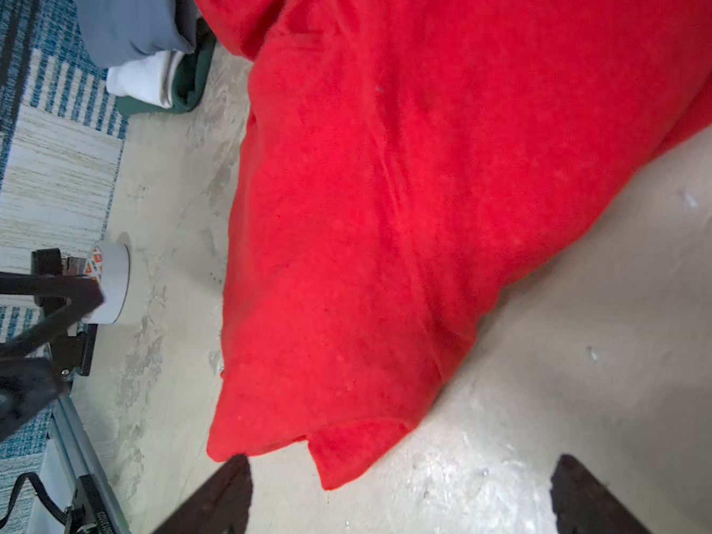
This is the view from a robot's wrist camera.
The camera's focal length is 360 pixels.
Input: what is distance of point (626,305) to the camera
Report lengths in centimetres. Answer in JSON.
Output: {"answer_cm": 10.4}
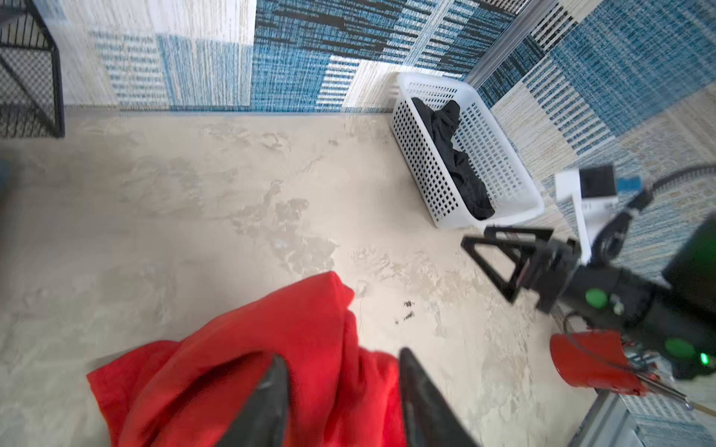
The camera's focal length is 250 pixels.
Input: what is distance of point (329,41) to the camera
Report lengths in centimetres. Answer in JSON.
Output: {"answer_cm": 44.4}
